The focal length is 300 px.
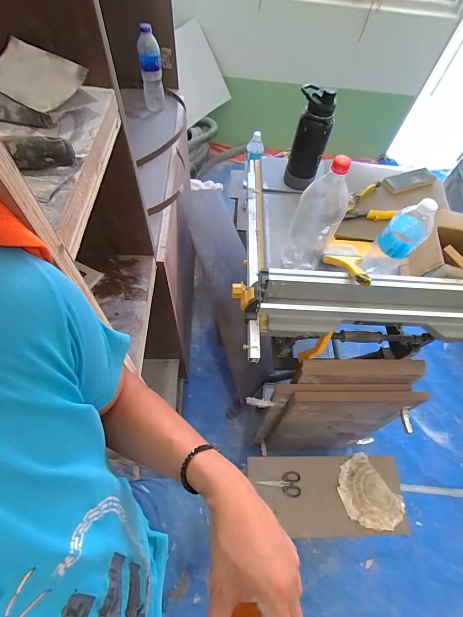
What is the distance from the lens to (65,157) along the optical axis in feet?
0.912

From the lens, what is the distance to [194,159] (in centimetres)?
183.7

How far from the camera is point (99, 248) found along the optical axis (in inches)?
25.24

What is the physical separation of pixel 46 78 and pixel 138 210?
253 mm

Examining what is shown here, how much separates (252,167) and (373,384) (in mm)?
747

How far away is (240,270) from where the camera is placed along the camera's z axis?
102.5 centimetres

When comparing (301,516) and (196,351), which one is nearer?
(301,516)

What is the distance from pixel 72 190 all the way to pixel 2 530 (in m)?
0.265

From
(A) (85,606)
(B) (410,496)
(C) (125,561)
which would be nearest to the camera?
(A) (85,606)

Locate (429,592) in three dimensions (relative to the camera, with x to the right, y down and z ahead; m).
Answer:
(0.756, 1.079, 1.140)

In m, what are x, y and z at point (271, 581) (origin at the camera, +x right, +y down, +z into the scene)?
(0.036, 0.237, 0.265)

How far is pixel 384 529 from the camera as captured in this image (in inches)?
33.35

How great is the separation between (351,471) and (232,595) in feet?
2.499

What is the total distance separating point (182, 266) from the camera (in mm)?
1030

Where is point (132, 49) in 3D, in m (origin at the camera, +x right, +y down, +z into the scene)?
(-0.300, -0.789, 0.896)

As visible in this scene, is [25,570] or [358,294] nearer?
[25,570]

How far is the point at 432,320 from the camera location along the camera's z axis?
0.668m

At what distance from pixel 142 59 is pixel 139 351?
834 mm

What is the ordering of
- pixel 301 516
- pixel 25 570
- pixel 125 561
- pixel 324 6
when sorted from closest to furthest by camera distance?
1. pixel 25 570
2. pixel 125 561
3. pixel 301 516
4. pixel 324 6

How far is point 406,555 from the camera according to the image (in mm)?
1191

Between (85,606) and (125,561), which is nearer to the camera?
(85,606)

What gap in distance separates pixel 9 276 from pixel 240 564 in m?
0.307

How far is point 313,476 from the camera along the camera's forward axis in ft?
2.950
